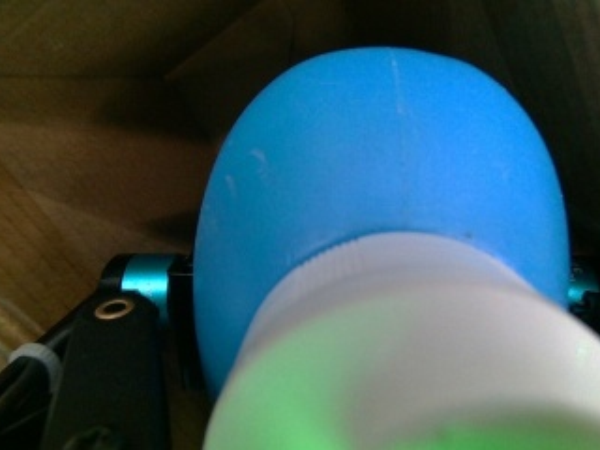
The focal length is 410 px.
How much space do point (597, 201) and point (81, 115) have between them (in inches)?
5.03

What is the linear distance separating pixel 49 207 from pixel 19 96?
3.1cm

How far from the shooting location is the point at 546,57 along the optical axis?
0.227 ft

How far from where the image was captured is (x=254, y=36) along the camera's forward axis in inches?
7.98

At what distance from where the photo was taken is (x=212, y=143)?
21.9cm

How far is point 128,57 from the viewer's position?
144 millimetres

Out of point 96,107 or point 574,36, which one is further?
point 96,107

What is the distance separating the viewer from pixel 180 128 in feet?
0.623

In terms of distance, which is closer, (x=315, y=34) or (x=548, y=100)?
(x=548, y=100)

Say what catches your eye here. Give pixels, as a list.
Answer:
- white cap [400, 280]

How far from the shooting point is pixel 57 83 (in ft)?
0.371

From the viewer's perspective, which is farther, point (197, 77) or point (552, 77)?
point (197, 77)

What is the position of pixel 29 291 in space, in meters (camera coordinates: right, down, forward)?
(-0.046, 0.011, 0.070)

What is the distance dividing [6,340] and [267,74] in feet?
0.574

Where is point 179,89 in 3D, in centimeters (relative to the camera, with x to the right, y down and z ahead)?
(-6.2, -7.0, 21.1)

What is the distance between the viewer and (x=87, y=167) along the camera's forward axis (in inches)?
4.16

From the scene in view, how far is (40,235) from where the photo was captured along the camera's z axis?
79 mm

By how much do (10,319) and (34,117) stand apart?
53 millimetres
